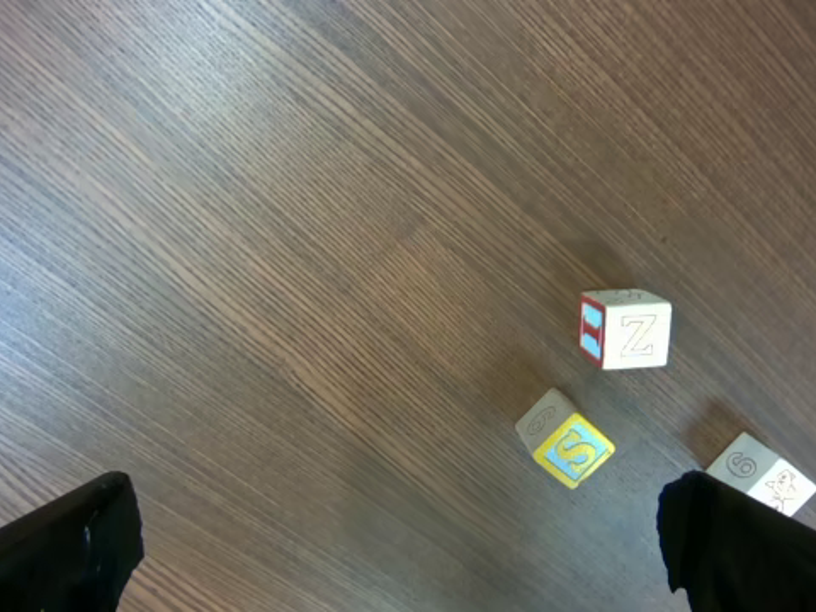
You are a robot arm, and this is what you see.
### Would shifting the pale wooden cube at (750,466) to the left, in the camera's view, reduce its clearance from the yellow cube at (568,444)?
Yes

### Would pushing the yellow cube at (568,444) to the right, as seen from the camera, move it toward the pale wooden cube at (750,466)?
Yes

